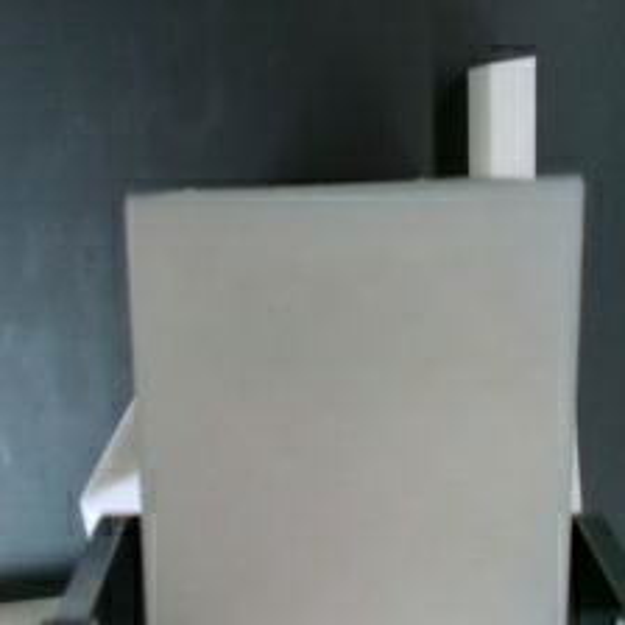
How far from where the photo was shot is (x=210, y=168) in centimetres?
23.2

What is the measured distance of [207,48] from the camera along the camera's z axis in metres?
0.22

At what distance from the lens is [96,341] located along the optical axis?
0.24m

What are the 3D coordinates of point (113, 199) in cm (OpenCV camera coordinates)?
(-10.8, -3.2, 23.3)

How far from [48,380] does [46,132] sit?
0.251 feet

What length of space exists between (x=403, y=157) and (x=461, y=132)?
0.102 ft

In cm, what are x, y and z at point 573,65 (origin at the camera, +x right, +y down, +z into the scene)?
(13.2, -7.0, 22.8)

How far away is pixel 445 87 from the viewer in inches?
8.99

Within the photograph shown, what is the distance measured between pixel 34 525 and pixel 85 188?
0.385 ft

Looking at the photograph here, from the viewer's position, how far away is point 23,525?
0.843ft

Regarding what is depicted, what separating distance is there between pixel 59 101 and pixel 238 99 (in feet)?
0.30

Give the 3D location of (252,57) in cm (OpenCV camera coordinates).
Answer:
(-3.3, -7.2, 22.5)

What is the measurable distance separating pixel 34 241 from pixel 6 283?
0.02 metres

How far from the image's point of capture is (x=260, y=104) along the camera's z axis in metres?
0.23

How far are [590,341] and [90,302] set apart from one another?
27.6cm

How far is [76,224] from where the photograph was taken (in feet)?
0.77

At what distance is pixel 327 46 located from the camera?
0.23 meters

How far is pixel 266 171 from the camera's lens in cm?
23.2
